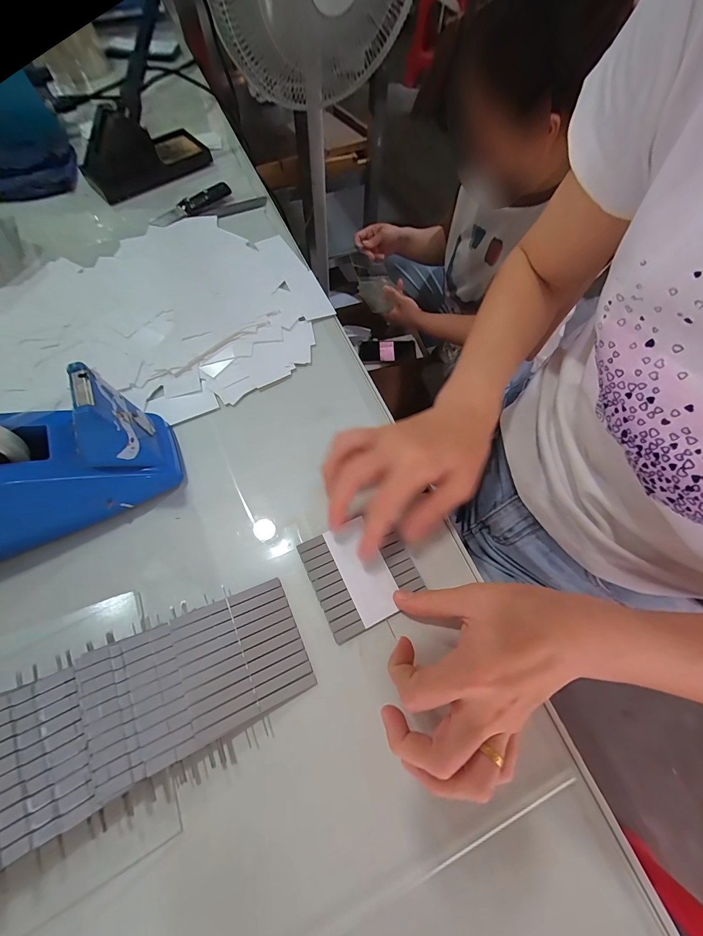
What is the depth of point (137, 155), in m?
0.443
